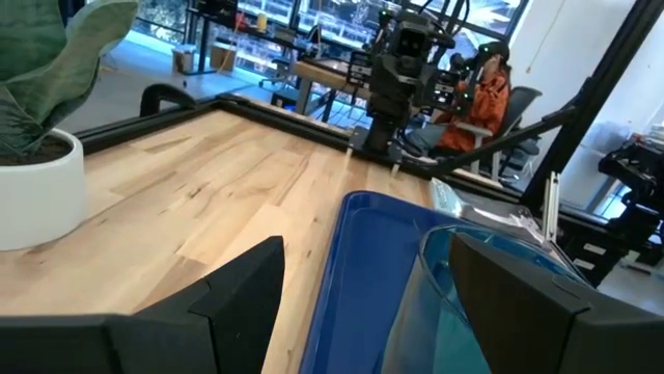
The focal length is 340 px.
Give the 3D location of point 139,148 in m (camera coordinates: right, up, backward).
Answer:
(-0.285, 0.062, -0.486)

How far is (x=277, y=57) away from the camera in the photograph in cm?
411.7

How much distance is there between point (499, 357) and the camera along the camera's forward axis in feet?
0.26

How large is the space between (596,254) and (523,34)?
383.7 cm

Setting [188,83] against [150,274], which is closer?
[150,274]

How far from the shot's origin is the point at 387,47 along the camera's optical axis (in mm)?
569

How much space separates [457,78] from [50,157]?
0.55 metres

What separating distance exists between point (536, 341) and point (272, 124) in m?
0.74

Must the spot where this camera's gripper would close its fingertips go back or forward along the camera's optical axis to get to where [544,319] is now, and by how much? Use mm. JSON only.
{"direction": "back", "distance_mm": 45}

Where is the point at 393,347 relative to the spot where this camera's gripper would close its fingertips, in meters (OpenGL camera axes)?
(0.014, -0.047, -0.031)

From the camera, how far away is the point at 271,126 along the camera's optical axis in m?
0.76

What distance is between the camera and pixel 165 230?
346 mm

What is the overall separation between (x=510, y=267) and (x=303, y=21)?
171.19 inches

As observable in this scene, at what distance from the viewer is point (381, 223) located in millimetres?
498

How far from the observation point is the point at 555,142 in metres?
0.70

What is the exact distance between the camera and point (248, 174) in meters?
0.52

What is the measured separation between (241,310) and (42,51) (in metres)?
0.28

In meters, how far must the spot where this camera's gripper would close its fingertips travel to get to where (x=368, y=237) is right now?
0.35

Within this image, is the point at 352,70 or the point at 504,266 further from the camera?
the point at 352,70

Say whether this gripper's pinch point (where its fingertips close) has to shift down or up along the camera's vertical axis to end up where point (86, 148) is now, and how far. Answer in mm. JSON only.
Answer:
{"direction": "up", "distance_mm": 73}

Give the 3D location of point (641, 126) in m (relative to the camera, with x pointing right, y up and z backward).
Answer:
(3.117, 0.651, -3.378)

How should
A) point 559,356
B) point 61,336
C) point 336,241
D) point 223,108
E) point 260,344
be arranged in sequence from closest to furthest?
point 61,336 → point 559,356 → point 260,344 → point 336,241 → point 223,108

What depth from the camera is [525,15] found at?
12.016 ft

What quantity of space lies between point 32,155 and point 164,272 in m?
0.14

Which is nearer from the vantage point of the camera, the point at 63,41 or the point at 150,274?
the point at 63,41

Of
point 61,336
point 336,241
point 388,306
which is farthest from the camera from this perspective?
point 336,241

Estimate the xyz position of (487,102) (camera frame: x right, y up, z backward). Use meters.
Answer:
(1.002, 0.579, -2.202)
